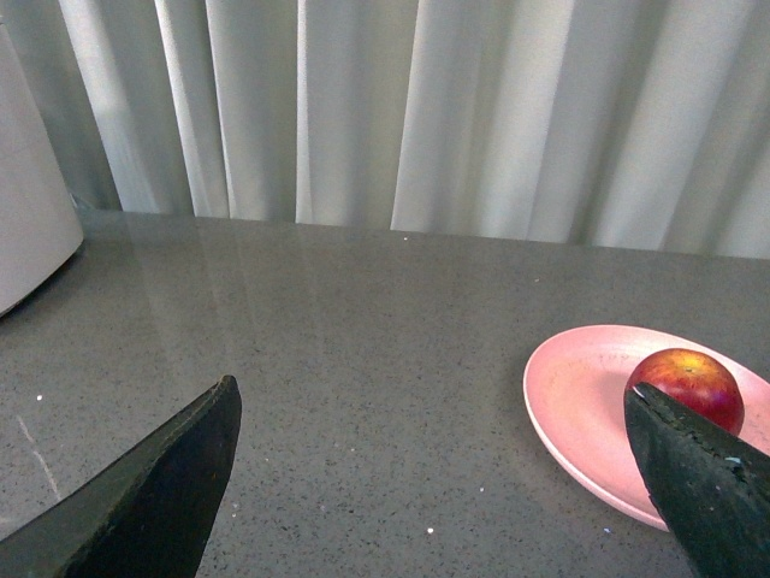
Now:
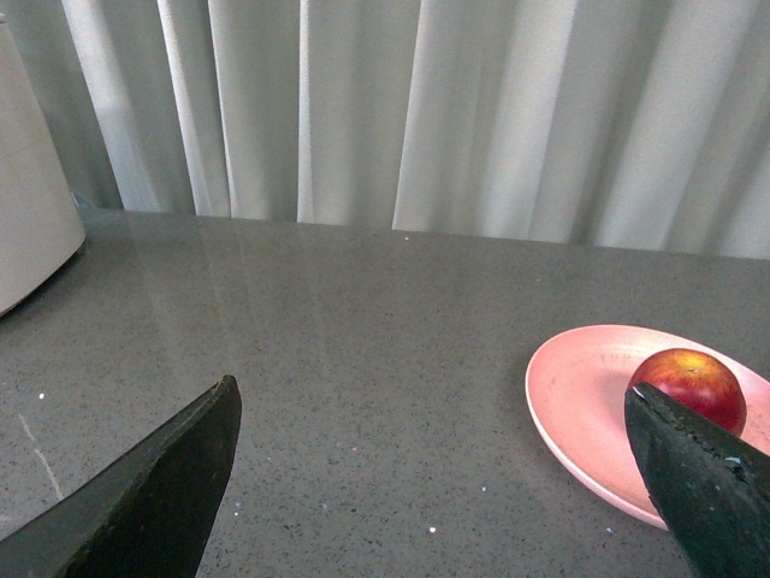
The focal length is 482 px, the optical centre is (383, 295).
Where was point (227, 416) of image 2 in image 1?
on the gripper
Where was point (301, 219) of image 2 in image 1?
[299, 220]
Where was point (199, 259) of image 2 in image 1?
[197, 260]
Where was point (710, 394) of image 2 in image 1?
[708, 394]
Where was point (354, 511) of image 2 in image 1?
[352, 512]
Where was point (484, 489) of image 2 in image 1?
[482, 490]
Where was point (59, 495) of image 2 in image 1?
[57, 497]
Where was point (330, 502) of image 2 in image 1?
[328, 503]
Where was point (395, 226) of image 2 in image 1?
[393, 227]
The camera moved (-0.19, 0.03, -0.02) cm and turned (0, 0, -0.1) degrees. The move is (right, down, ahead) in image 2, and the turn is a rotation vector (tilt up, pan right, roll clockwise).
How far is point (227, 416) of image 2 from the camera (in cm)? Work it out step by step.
Same point in image 1: it moves with the camera, so can't triangulate
Depth by eye: about 9.5 cm
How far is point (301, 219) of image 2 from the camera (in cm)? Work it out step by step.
Same point in image 1: (299, 220)
Lens distortion: small
Without the rotation = (299, 220) rotated by (0, 0, 0.1) degrees = (299, 220)
Parallax in x = 299 - 301 = -2 px, too small to triangulate
Depth by eye: about 77.2 cm
